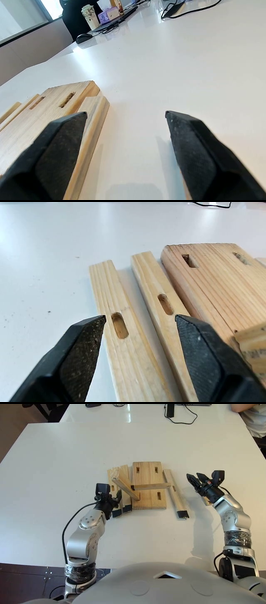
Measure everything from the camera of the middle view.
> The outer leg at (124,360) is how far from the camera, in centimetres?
Estimated at 10.4 cm.
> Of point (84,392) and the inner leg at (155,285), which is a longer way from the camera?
The inner leg at (155,285) sits farther back.
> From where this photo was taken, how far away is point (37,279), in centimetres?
Looks like 17.4 cm.
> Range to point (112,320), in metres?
Close to 0.126 m.
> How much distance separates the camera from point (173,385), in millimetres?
Around 110 mm.
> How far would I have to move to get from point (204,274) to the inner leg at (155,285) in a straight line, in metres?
roughly 0.070 m
